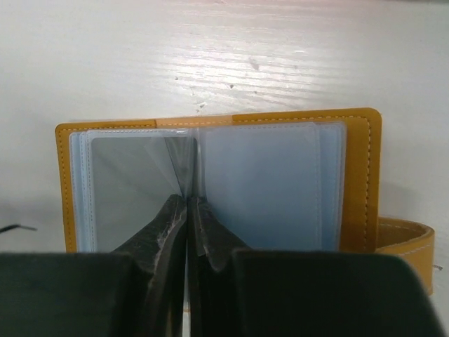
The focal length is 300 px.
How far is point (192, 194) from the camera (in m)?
0.15
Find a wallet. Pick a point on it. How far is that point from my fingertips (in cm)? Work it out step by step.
Where the fingertips would meet: pixel (187, 204), depth ≈ 14.9 cm
Wallet: pixel (280, 168), depth ≈ 12.5 cm
Forward = object depth − fingertip depth = 12.5 − 14.9 = -2.4 cm
Right of the fingertips ≈ 3.9 cm
Down from the fingertips ≈ -1.8 cm
Straight-line distance = √(forward² + right² + down²) = √((-2.4)² + 3.9² + (-1.8)²) = 4.9 cm
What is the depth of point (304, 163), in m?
0.12
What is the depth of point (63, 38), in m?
0.17
